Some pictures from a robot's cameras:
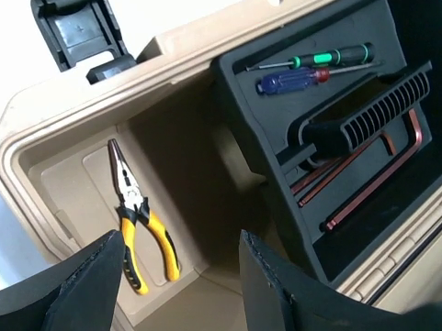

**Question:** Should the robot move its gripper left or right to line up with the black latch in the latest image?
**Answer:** left

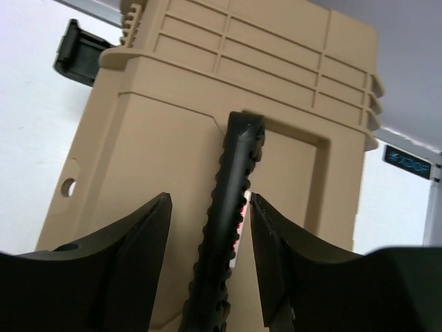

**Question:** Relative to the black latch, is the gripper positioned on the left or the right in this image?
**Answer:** right

